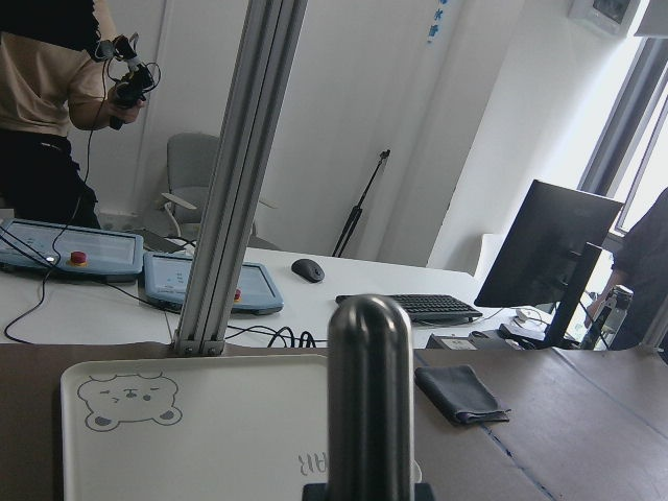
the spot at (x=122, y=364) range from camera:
608 millimetres
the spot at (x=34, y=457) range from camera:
455 millimetres
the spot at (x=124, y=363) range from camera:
609 millimetres
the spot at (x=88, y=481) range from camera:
447 millimetres
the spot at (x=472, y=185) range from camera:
2462 millimetres
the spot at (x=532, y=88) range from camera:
2377 millimetres
